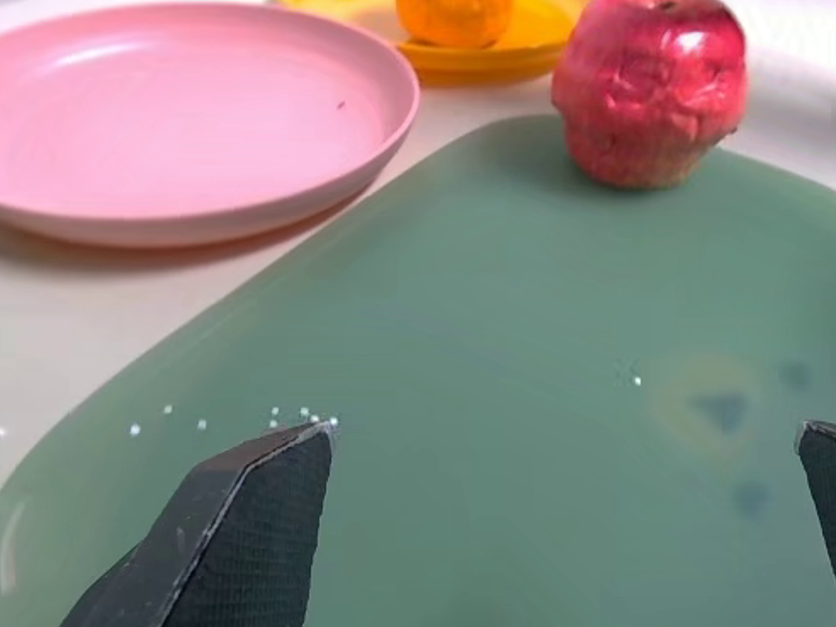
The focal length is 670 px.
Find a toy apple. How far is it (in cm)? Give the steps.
Pixel: (649, 80)
Opposite edges: (551, 85), (748, 85)
Apparent size = 748 - 551 = 197 px
Physical size ~ 7.8 cm
Distance = focal length * physical size / apparent size = 670 * 7.8 / 197 = 26.5 cm
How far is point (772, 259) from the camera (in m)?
0.259
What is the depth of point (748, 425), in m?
0.197
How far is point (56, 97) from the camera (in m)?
0.295
